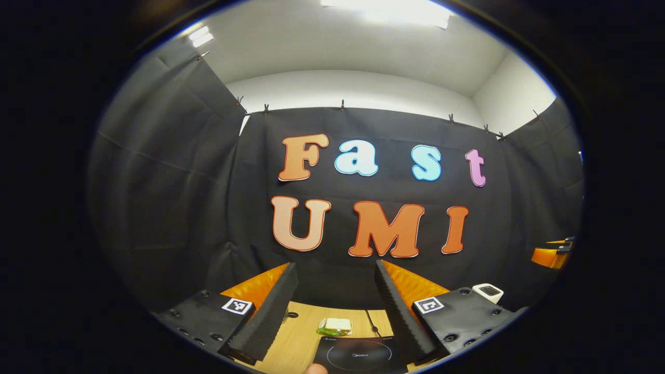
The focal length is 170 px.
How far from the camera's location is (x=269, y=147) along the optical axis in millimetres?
1023

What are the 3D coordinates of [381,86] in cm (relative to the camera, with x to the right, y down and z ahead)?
(78.8, -184.7, 206.5)

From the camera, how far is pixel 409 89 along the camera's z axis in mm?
2031

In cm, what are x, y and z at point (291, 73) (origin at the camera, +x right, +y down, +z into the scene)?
(-72.8, -242.9, 229.0)

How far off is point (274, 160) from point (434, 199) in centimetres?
96.7

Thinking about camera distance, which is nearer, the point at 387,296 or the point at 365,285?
the point at 387,296

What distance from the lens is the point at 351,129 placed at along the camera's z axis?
985 millimetres

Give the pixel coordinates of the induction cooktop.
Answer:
(360,355)

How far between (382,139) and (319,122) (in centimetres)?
43.9

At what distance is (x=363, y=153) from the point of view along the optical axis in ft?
2.954

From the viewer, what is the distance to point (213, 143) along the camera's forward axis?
77.6cm

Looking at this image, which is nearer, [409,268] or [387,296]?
[387,296]

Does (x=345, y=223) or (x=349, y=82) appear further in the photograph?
(x=349, y=82)

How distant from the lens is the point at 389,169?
0.851m

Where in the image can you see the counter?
[301, 332]

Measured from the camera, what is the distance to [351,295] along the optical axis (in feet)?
2.370

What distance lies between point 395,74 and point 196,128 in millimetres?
3142

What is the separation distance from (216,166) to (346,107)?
0.984 metres

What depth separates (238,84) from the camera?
2.362 m
